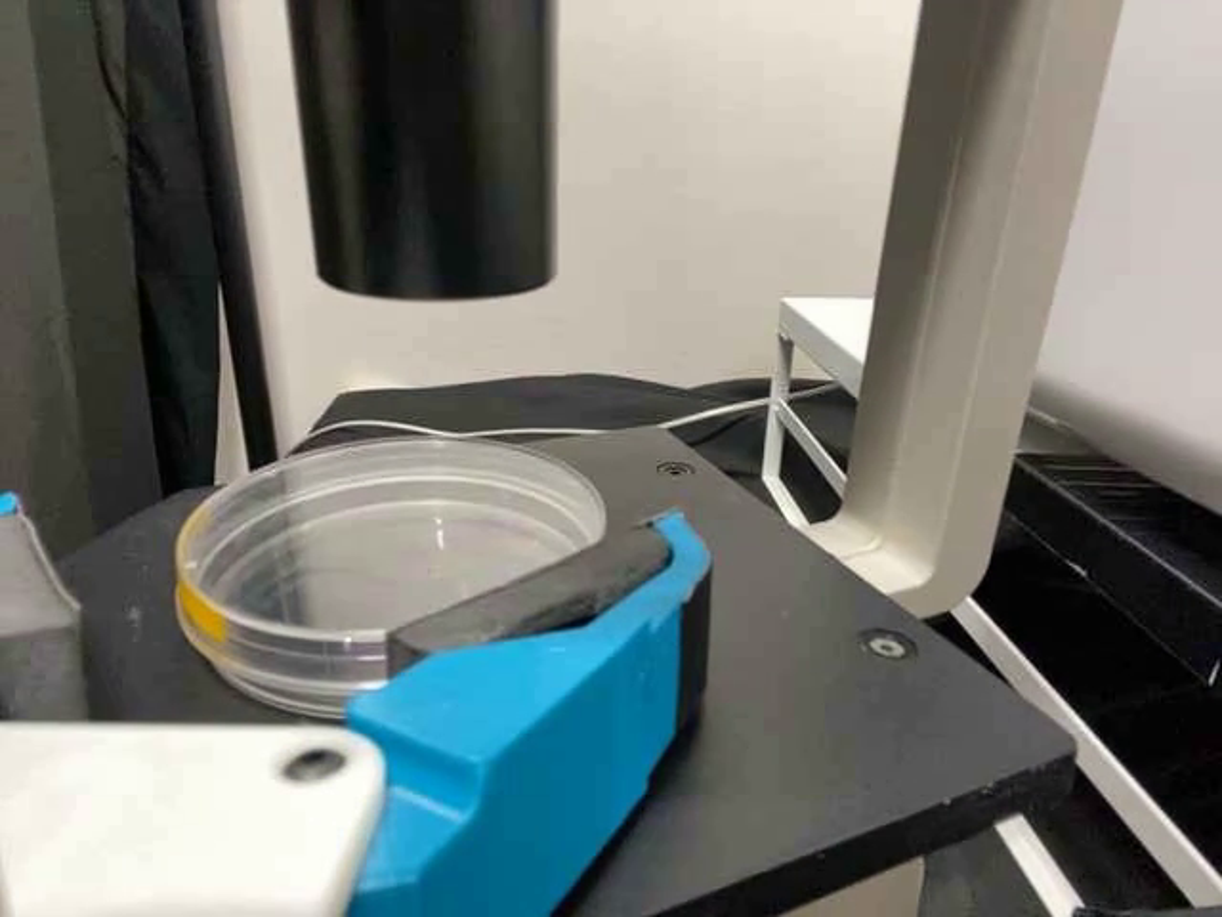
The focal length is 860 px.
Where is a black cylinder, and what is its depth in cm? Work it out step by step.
Pixel: (424, 144)
Endpoints: (304, 150), (552, 150)
Size in pixels = 552 - 304 = 248 px
Actual size ~ 4.1 cm
Depth = focal length * actual size / size in pixels = 860 * 4.1 / 248 = 14.2 cm
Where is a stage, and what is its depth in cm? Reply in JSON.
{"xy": [842, 705], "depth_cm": 16.8}
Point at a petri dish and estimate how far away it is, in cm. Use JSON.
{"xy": [394, 545], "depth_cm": 20.1}
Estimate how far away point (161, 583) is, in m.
0.199
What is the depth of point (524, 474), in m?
0.220
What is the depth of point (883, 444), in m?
0.233
